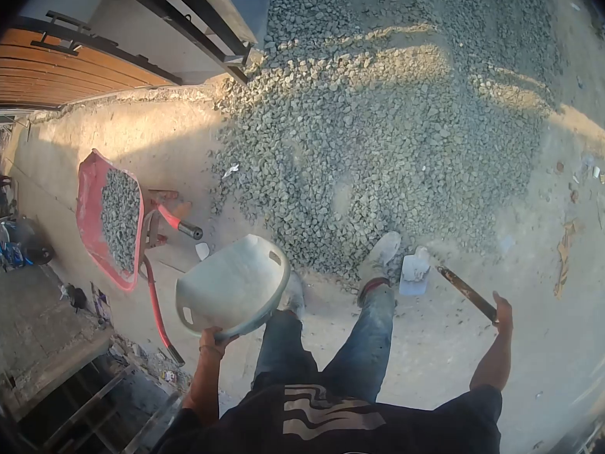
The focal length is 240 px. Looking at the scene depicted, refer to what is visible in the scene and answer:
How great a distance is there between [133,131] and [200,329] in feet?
5.137

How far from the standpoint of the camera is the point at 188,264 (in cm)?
141.7

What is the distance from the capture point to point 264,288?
2.699 feet

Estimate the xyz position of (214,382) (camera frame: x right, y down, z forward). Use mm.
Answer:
(-203, 348, 425)

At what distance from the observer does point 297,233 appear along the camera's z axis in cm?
111.8

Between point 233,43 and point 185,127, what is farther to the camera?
point 185,127

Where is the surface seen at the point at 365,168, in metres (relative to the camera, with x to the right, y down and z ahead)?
(0.285, -0.268, 1.043)

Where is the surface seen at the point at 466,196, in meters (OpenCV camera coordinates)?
(0.804, -0.154, 0.962)

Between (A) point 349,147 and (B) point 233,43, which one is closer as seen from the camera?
(B) point 233,43

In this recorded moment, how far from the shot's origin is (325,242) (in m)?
1.132

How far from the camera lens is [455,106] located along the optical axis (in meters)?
0.749

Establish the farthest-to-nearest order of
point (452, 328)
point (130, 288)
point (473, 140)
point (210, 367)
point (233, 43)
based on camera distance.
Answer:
point (452, 328) > point (130, 288) > point (473, 140) > point (233, 43) > point (210, 367)

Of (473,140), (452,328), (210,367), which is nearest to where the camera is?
(210,367)

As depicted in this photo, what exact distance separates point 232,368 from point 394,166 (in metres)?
1.761

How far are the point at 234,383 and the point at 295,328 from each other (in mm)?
1432

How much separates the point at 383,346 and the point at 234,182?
1058 mm

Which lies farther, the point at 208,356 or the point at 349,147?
the point at 349,147

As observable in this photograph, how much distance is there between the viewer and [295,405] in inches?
10.51

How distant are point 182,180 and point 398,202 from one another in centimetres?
125.9

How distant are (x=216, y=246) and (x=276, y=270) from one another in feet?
2.230

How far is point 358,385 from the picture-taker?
488 mm

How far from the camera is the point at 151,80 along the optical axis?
106.8cm

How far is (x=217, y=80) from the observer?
112.5 cm
